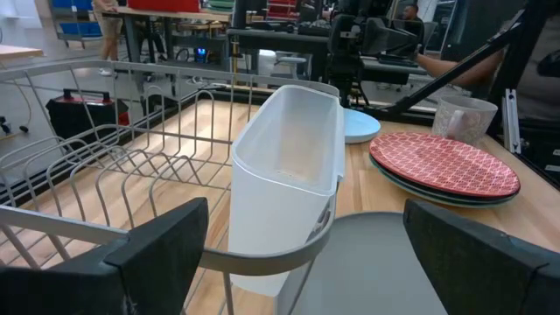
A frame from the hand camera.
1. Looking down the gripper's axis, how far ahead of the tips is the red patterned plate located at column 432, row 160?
13.3 inches forward.
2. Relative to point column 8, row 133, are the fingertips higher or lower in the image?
The fingertips are lower in the image.
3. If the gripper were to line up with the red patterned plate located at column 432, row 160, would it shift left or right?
Right, that's it.
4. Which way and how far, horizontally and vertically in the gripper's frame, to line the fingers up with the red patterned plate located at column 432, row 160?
Shift 9.3 inches right and 4.1 inches down.
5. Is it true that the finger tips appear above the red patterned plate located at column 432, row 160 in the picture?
No.
